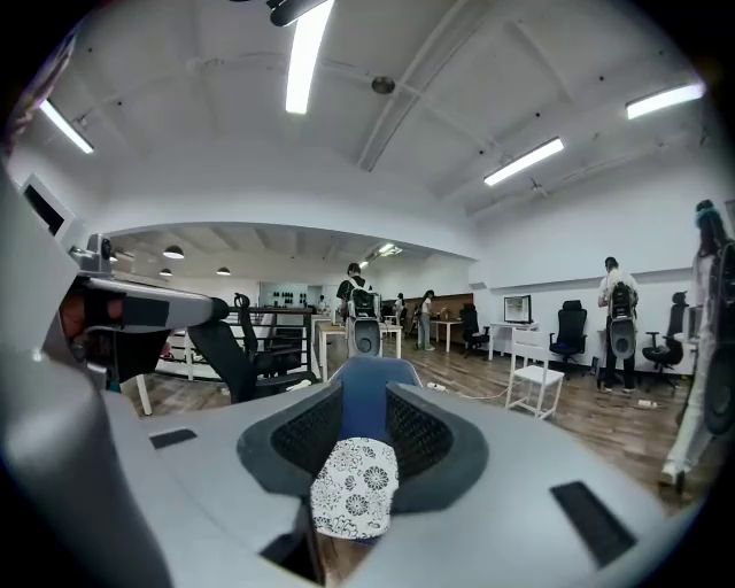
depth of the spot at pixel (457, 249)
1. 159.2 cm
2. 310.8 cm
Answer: 2. 310.8 cm
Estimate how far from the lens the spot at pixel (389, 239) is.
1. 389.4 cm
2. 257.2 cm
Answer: 2. 257.2 cm
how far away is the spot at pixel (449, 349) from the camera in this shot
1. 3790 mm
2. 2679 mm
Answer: 1. 3790 mm
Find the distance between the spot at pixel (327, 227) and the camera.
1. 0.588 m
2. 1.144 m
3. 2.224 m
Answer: 3. 2.224 m
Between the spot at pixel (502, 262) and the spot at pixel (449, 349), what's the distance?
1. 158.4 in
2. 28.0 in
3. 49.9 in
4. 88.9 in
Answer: 4. 88.9 in
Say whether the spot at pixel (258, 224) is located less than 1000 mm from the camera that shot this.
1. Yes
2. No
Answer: 2. No
